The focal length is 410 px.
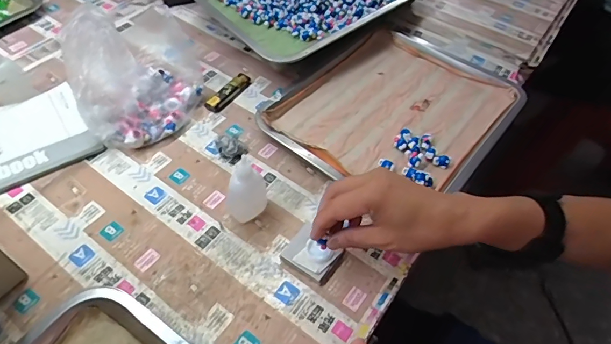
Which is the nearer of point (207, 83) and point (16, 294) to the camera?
point (16, 294)

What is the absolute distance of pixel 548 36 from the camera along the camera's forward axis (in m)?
0.645

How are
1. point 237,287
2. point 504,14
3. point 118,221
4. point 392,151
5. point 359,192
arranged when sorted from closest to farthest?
point 359,192, point 237,287, point 118,221, point 392,151, point 504,14

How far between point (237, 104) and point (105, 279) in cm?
27.8

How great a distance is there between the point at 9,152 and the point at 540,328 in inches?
46.07

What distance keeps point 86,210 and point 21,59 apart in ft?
1.002

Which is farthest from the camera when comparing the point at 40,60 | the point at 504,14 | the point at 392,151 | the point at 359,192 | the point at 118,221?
the point at 504,14

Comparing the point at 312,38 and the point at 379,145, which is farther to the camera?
the point at 312,38

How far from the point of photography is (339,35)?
0.576m

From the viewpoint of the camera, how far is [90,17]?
1.638 ft

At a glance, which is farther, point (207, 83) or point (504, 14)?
point (504, 14)

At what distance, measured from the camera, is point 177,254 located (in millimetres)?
422

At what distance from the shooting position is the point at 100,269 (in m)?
0.407

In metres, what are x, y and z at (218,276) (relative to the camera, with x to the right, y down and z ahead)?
(-0.087, 0.104, 0.409)

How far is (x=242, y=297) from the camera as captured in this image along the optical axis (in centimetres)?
39.7

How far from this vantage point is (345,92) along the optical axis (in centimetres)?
58.8

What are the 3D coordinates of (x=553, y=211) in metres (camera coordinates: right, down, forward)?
(0.220, 0.035, 0.365)

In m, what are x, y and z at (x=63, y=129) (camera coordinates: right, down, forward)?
(-0.299, -0.053, 0.509)

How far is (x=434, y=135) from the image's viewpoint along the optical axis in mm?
530

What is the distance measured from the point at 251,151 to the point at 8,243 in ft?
0.890

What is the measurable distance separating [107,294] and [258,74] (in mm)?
361

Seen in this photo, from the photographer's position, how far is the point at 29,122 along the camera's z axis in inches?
20.21

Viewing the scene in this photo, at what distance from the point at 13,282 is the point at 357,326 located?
0.324m
